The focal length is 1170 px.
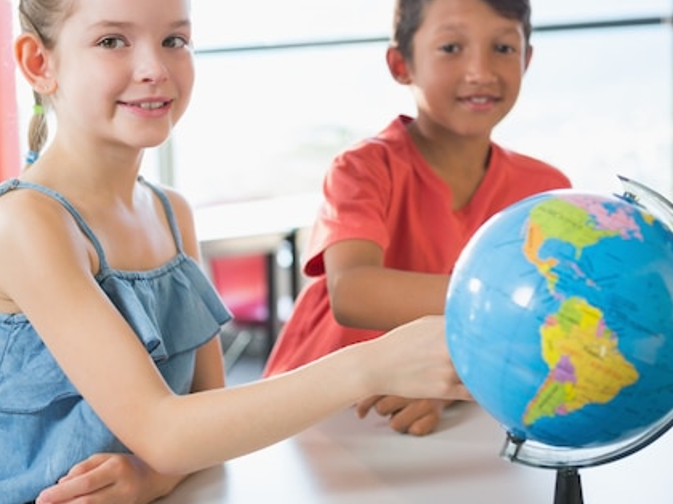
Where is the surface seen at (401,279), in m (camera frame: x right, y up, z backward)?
(0.10, -0.04, -1.85)

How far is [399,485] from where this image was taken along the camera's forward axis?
1430 millimetres

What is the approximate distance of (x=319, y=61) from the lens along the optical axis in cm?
554

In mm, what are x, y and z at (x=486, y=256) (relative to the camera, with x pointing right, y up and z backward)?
(143, -5, -1114)

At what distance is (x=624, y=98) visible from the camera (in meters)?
4.33

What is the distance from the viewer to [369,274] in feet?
6.18

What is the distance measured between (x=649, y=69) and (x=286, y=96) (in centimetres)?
213

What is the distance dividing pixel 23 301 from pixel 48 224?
0.10 m

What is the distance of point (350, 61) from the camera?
5.41 m

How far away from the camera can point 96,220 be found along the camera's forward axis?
5.13ft

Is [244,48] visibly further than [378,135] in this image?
Yes

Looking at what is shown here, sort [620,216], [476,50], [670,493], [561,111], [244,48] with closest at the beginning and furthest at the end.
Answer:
[620,216] → [670,493] → [476,50] → [561,111] → [244,48]

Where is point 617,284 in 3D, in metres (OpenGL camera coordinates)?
(0.25, -0.03, -1.05)

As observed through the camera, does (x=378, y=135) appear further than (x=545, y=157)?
No

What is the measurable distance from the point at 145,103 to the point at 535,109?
11.0 ft

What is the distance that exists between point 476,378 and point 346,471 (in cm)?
42

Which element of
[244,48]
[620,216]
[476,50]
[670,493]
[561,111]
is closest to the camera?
[620,216]

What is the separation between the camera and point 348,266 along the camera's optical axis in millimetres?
1937

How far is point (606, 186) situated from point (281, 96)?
1916mm

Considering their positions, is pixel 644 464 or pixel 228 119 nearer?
pixel 644 464

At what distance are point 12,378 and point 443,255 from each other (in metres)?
0.89

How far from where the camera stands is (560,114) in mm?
4621

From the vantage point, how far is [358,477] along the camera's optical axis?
146 centimetres
